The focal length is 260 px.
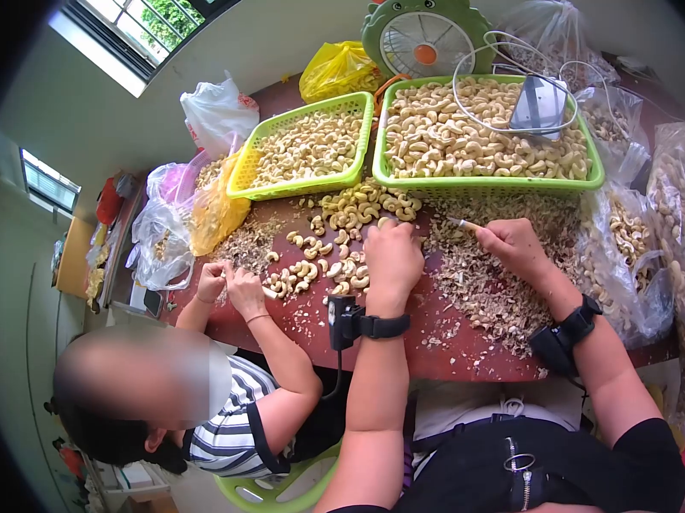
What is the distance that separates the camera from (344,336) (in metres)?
0.313

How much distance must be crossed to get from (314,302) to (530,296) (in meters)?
0.342

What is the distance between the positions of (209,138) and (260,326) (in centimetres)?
68.2

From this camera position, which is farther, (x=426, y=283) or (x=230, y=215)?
(x=230, y=215)

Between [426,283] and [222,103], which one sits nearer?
[426,283]

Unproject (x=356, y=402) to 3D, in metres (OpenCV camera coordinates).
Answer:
(0.014, 0.185, 0.297)

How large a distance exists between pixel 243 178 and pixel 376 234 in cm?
39.8

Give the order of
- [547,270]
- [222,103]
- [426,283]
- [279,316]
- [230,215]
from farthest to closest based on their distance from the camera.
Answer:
[222,103]
[230,215]
[279,316]
[426,283]
[547,270]

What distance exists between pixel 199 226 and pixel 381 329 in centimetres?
56.6

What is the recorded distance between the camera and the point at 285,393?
35.9 cm

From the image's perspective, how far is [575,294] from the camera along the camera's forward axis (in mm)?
223

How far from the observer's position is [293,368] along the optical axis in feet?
1.227

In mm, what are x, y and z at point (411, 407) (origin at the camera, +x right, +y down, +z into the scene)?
(133, 302, 451)

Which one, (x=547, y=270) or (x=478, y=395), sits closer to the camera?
(x=547, y=270)

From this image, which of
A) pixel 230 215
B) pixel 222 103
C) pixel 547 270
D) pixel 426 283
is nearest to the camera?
pixel 547 270

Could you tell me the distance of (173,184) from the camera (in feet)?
2.513

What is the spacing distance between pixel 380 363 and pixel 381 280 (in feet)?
0.332

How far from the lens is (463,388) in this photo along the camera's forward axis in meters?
0.396

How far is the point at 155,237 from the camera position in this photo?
69.6 centimetres

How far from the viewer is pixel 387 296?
0.968 feet

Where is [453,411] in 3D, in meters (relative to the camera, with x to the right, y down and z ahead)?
(0.184, 0.266, 0.363)

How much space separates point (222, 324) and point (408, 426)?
0.450m

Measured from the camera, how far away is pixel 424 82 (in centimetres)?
40.8
